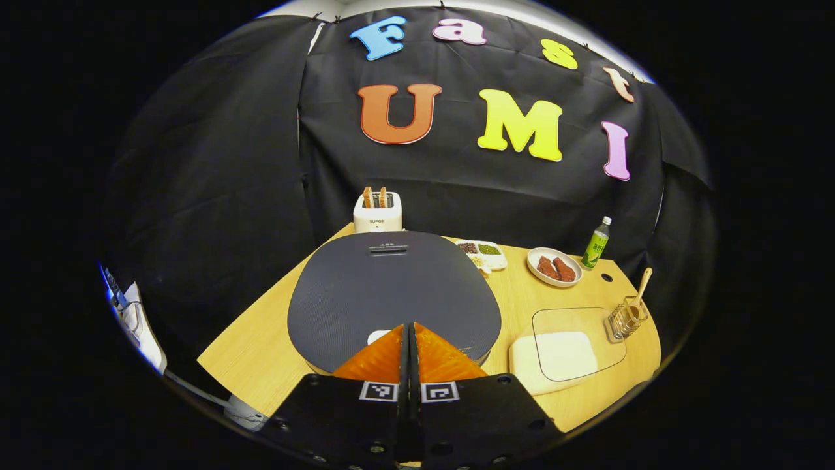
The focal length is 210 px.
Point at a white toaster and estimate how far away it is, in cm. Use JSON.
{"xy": [378, 212], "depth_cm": 51.6}
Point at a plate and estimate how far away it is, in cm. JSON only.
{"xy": [554, 266], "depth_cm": 54.0}
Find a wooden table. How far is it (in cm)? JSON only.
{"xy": [261, 346], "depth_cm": 24.7}
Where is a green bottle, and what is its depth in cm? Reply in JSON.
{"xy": [595, 243], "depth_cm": 47.7}
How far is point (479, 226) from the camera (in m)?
0.804
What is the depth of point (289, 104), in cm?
55.1
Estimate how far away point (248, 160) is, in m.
0.515
